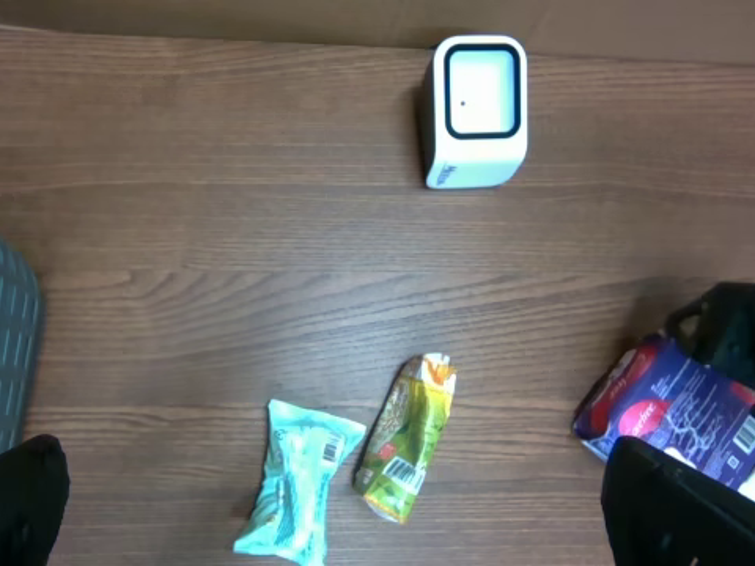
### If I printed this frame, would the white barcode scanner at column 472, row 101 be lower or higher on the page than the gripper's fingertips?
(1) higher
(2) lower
(1)

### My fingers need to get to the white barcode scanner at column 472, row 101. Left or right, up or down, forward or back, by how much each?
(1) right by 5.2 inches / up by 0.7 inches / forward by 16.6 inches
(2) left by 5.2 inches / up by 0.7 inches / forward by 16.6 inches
(1)

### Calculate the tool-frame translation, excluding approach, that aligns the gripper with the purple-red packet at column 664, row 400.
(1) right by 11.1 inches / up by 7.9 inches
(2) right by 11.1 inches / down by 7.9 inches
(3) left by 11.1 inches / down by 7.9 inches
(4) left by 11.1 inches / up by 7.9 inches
(2)

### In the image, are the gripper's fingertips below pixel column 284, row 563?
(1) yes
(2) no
(2)

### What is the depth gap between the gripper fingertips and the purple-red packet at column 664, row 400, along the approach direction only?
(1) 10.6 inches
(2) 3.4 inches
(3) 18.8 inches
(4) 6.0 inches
(1)

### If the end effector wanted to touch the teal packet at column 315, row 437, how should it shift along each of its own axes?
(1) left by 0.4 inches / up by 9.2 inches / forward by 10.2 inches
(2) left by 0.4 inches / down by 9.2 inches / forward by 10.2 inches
(2)

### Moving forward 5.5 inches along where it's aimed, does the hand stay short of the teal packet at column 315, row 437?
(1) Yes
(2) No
(1)

